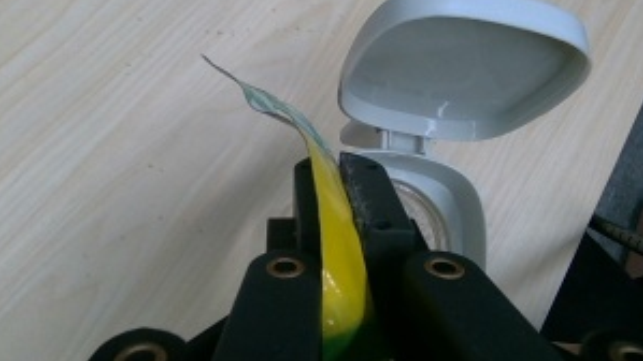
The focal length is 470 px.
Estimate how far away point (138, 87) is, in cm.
29.3
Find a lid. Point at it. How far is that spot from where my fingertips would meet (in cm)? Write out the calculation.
Where the fingertips would meet: pixel (334, 194), depth ≈ 11.4 cm
Lid: pixel (467, 61), depth ≈ 15.8 cm
Forward = object depth − fingertip depth = 15.8 − 11.4 = 4.4 cm
Right of the fingertips ≈ 4.9 cm
Down from the fingertips ≈ -4.2 cm
Distance = √(forward² + right² + down²) = √(4.4² + 4.9² + (-4.2)²) = 7.8 cm
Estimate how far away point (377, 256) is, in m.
0.083
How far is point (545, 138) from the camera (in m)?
0.332
